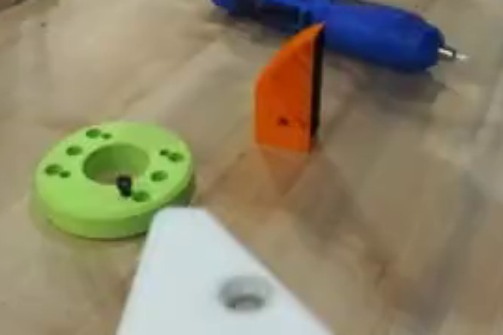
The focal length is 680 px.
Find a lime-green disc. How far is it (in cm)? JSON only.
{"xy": [81, 182], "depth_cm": 38.4}
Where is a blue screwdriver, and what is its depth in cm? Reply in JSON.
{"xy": [374, 32], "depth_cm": 52.1}
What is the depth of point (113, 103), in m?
0.481
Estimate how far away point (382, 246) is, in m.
0.389
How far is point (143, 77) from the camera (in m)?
0.510
